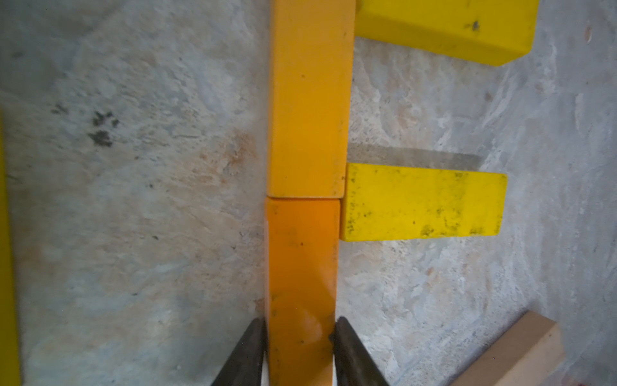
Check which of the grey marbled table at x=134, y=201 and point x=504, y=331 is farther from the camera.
point x=504, y=331
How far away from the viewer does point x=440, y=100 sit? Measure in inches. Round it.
~4 inches
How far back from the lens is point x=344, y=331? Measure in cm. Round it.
~8 centimetres
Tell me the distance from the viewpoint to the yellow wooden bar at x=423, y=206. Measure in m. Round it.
~0.09 metres
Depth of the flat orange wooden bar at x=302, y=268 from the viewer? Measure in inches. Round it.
~3 inches
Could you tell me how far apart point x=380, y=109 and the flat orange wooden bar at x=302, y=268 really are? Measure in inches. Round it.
~3 inches
